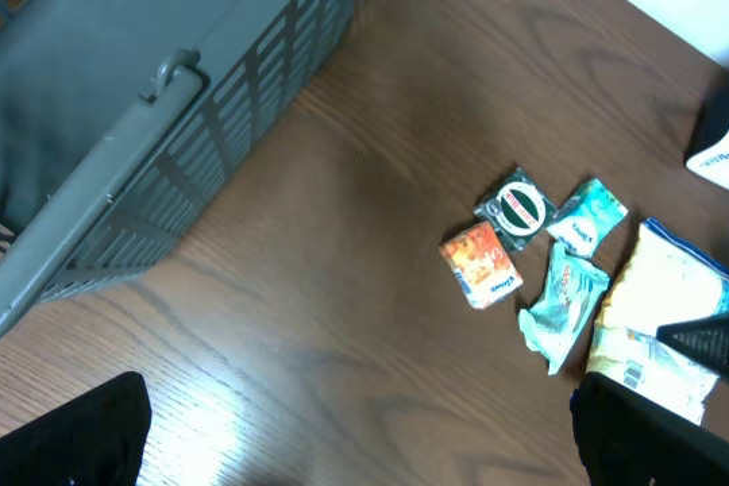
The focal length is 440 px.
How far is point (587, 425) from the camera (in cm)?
8.9
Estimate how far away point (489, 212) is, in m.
0.450
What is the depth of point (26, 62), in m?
0.389
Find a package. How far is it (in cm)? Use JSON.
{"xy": [475, 255], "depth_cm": 43.0}
